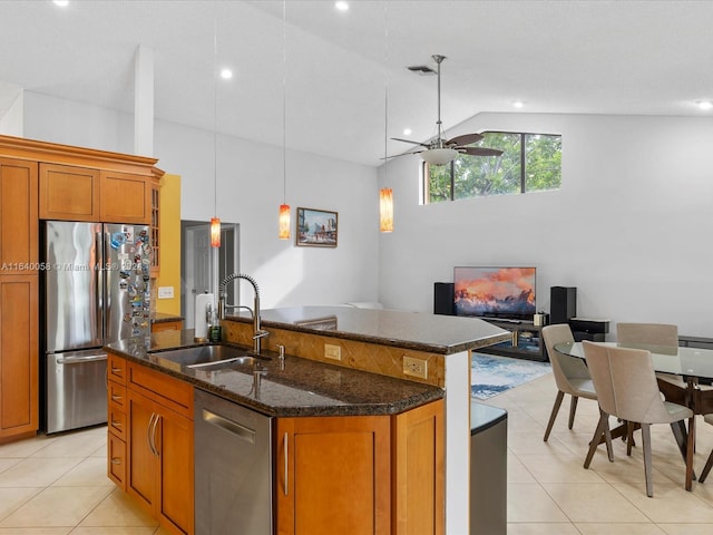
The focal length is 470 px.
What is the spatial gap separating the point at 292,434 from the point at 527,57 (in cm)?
444

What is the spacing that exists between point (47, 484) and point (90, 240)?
1.85 m

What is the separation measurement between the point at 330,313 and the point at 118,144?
4.30m

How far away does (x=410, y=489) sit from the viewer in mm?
1696

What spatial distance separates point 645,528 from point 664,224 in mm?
4879

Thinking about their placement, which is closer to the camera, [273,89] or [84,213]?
[84,213]

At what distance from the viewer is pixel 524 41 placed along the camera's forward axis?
423cm

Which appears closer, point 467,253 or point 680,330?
point 680,330

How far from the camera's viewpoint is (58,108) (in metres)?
5.27

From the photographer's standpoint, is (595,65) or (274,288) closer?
(595,65)

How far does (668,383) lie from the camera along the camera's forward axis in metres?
3.33

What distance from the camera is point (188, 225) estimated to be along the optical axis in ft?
21.3

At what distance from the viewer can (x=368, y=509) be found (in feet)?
5.36

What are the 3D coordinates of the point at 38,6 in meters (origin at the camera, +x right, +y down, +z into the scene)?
(-2.63, -2.16, 3.86)

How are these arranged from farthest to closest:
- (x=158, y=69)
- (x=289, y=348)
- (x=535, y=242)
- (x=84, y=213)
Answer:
1. (x=535, y=242)
2. (x=158, y=69)
3. (x=84, y=213)
4. (x=289, y=348)

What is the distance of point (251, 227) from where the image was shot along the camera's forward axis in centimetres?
716

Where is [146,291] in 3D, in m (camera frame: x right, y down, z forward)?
(-1.89, 0.22, 4.20)

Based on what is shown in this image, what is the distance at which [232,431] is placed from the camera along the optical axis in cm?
181

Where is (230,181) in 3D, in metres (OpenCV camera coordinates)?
(-1.87, -1.28, 6.90)

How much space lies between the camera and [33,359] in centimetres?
371

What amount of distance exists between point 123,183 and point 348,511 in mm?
3592

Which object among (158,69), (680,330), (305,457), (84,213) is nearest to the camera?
(305,457)

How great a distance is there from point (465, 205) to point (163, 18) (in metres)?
5.37
